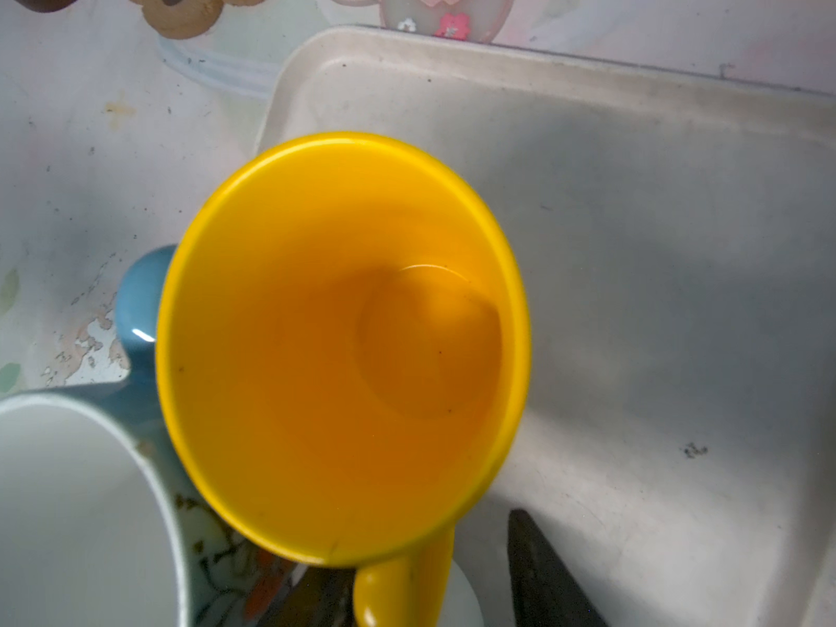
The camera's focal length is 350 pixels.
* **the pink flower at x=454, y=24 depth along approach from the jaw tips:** 6.1 inches
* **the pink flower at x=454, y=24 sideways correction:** 0.6 inches to the right
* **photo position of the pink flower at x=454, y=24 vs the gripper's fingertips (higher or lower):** higher
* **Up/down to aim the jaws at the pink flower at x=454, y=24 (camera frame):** up
